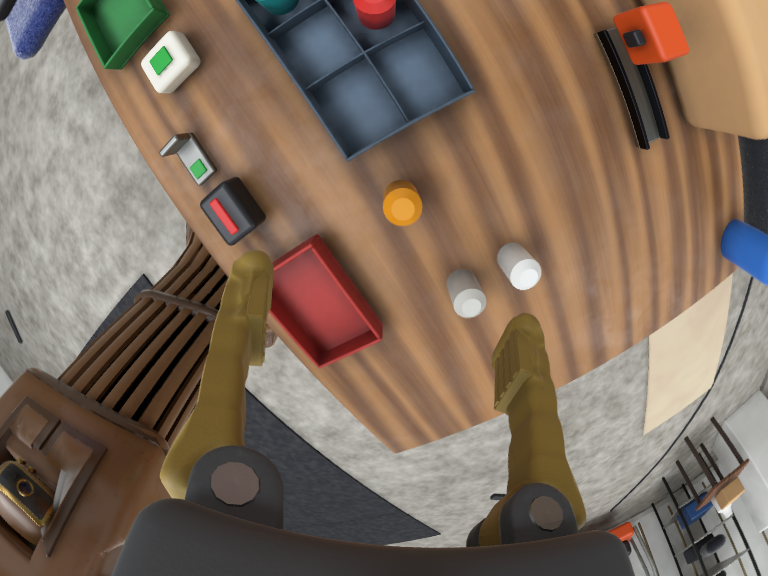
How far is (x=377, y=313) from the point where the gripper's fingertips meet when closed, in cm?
22.1

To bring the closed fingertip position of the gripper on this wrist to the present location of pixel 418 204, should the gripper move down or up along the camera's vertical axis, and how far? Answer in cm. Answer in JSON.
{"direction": "up", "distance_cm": 7.6}

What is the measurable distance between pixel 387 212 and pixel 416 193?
28 millimetres

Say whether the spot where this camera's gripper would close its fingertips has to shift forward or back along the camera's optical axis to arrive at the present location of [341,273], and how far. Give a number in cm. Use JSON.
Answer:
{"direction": "forward", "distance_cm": 18.3}

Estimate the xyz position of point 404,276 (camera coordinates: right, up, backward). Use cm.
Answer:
(2.1, 1.2, -33.3)

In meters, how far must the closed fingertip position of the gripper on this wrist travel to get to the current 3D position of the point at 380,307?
0.216

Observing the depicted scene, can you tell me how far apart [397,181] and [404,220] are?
0.162ft

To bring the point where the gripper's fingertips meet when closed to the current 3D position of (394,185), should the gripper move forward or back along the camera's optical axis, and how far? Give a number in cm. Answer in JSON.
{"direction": "forward", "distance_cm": 13.1}

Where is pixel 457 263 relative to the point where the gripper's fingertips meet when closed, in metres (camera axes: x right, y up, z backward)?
(0.072, 0.035, -0.190)

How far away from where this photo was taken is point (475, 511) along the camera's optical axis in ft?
7.058

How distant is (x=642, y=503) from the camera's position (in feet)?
8.720

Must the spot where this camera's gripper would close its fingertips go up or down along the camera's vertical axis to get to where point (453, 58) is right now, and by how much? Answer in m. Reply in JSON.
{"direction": "up", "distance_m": 0.188}

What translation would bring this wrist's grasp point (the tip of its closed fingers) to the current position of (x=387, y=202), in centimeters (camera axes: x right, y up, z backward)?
(0.0, 7.8, -11.6)

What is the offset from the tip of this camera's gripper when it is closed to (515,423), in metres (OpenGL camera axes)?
(0.041, -0.036, 0.039)

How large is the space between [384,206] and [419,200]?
29mm

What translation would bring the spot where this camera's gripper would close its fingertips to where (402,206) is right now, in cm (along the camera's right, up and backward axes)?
(1.1, 7.4, -11.4)

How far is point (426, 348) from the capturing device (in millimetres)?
377

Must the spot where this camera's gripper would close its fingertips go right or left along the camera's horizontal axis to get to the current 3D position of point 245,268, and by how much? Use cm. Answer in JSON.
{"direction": "left", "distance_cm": 5.4}

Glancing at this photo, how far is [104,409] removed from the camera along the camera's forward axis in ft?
1.058

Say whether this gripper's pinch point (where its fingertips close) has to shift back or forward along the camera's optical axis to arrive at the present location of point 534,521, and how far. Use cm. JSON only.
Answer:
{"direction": "back", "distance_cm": 8.5}
